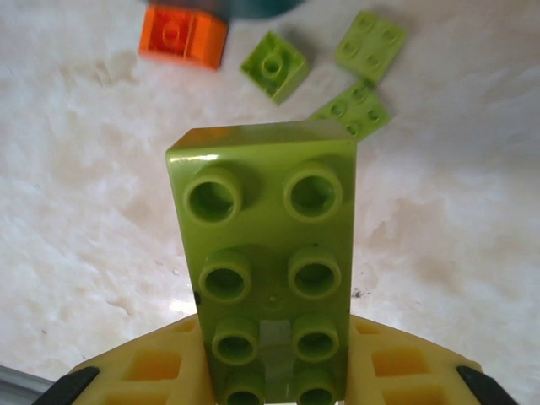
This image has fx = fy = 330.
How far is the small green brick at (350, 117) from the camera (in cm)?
21.1
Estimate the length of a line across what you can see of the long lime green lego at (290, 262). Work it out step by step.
Real size ≈ 3.3 cm
Opposite edges: (187, 262), (351, 262)
Size in pixels = 351 - 187 = 164 px
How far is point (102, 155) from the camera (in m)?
0.27
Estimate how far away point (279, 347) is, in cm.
7.5
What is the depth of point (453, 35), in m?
0.20
